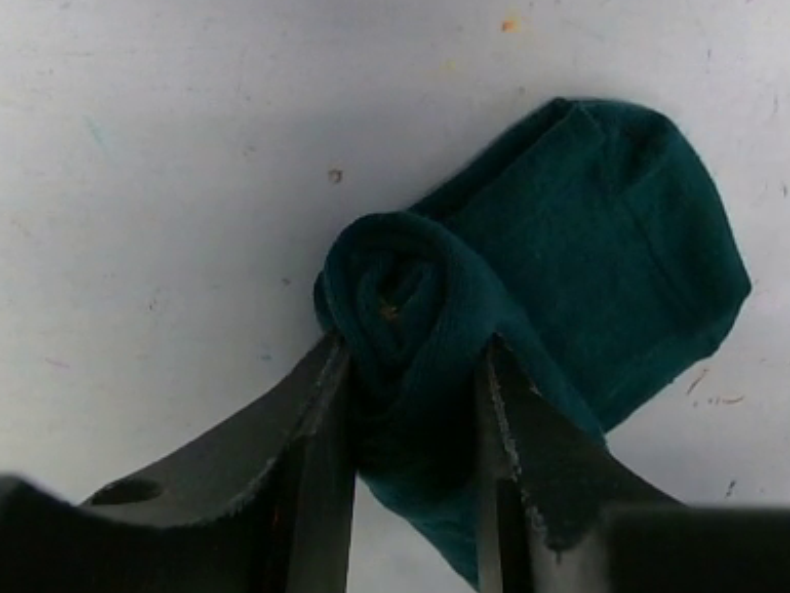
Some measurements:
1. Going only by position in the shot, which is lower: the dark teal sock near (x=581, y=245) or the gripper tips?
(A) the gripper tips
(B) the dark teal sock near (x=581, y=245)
(A) the gripper tips
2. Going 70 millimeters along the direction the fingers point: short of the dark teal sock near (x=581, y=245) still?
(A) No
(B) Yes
(A) No
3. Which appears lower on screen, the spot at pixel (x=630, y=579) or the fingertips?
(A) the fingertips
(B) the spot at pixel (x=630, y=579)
(B) the spot at pixel (x=630, y=579)
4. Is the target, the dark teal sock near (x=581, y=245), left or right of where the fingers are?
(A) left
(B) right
(B) right
